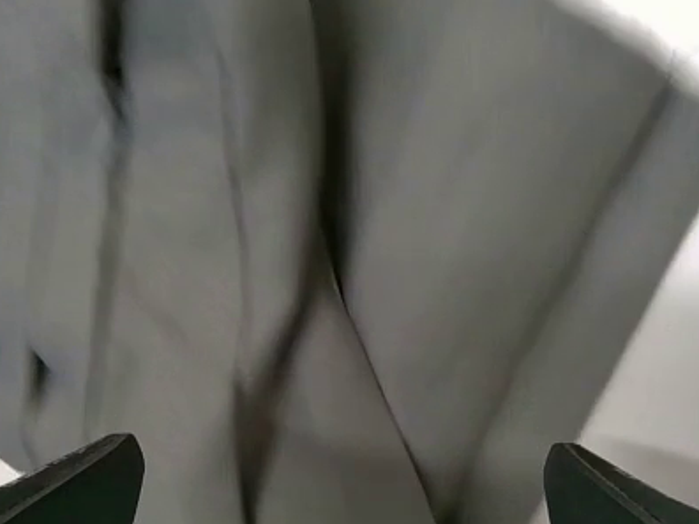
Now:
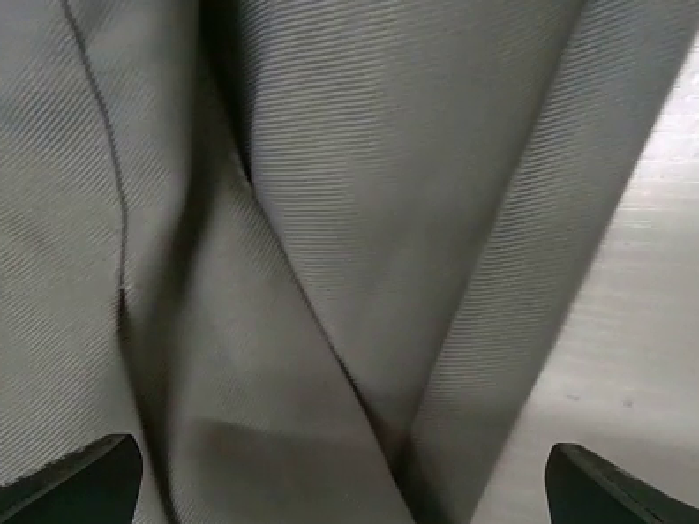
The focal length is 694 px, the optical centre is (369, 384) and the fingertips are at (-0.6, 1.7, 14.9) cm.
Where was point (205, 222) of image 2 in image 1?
[305, 324]
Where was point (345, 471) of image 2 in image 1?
out of view
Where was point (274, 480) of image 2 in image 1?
out of view
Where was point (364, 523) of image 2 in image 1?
out of view
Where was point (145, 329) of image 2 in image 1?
[251, 404]
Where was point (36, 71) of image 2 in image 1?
[194, 204]
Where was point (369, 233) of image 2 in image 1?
[435, 339]
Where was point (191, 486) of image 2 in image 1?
out of view
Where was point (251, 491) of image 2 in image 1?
out of view
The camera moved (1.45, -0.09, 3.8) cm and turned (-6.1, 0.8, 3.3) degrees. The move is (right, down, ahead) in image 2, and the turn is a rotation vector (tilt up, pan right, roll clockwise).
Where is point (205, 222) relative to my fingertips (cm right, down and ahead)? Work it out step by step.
Match in image 1: (305, 324)
Lens distortion: small
With the camera's turn undone = (305, 324) rotated by (6.1, -0.8, -3.3) degrees = (289, 253)
Disparity in x = 289 - 205 = 84 px
Pixels from centre = 289 - 369 = -80 px
Depth = (focal length * move right - pixels from centre * move ahead) / disparity = (694 * 1.45 - (-80) * 3.8) / 84 = (1006.3 - (-304)) / 84 = 1310.3 / 84 = 15.6 cm
Right of the camera = (x - centre x) * depth / focal length = (205 - 369) * 15.6 / 694 = -3.7 cm
Down from the camera = (y - centre y) * depth / focal length = (222 - 384) * 15.6 / 694 = -3.6 cm
From the fingertips = (right, down, depth) - fingertips = (-3.7, -3.6, 15.6) - (-0.6, 1.7, 14.9) = (-3.1, -5.3, 0.7) cm
Is that point where the fingertips would close? no
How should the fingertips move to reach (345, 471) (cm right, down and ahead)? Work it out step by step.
Match in image 1: out of view, so can't triangulate
Depth by eye ~ 16.6 cm
Right of the camera = (x - centre x) * depth / focal length = (345 - 369) * 16.6 / 694 = -0.6 cm
Down from the camera = (y - centre y) * depth / focal length = (471 - 384) * 16.6 / 694 = 2.1 cm
From the fingertips = (right, down, depth) - fingertips = (-0.6, 2.1, 16.6) - (-0.6, 1.7, 14.9) = (0.0, 0.4, 1.7) cm
Is that point where the fingertips would close? maybe
